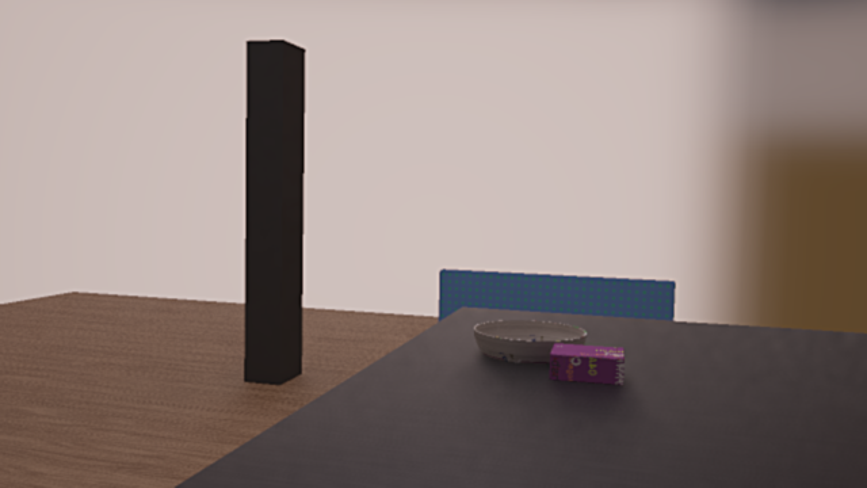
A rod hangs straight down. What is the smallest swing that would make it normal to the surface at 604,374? 90 degrees
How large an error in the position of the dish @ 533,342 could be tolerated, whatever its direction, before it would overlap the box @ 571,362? 0.008 m
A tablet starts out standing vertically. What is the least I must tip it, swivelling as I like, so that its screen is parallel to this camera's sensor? 4 degrees
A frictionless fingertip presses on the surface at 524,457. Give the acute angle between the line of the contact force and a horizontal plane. 90 degrees
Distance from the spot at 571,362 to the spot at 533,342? 0.073 m
